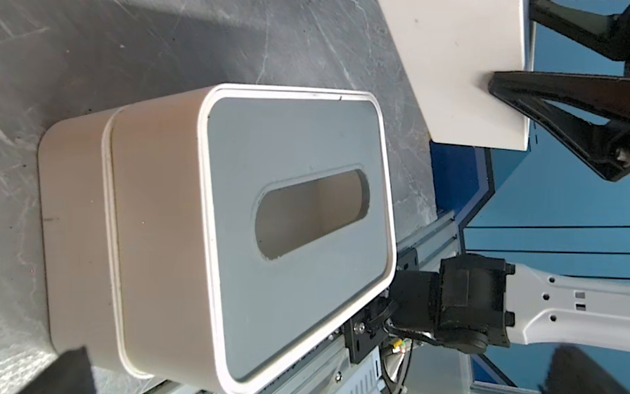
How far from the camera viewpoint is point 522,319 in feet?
1.604

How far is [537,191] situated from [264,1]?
22.46 inches

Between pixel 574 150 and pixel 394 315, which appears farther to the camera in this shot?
pixel 394 315

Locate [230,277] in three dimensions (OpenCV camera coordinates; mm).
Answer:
(-35, 29, 206)

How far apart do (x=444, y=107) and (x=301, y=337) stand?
5.45 inches

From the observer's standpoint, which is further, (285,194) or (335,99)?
(335,99)

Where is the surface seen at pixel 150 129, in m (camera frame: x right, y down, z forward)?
(-0.072, -0.029, 0.208)

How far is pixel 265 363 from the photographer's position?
226mm

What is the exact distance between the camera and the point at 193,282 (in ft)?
0.661

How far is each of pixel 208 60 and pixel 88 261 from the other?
0.573 ft

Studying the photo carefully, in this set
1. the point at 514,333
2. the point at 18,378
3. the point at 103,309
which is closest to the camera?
the point at 103,309

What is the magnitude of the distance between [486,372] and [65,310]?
80.0cm

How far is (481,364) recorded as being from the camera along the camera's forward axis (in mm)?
886

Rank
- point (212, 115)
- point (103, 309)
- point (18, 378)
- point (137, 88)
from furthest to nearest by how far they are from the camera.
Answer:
point (137, 88) → point (18, 378) → point (103, 309) → point (212, 115)

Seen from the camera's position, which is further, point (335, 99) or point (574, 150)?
point (335, 99)

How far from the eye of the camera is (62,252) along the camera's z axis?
0.815 feet

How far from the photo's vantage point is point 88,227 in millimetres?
233

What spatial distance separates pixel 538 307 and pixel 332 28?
341mm

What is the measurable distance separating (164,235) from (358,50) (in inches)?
16.30

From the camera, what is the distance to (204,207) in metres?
0.193

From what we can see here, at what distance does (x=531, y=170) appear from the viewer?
0.777 m

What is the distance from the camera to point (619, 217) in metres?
0.718

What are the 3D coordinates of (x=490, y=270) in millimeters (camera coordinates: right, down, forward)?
(185, 68, 516)
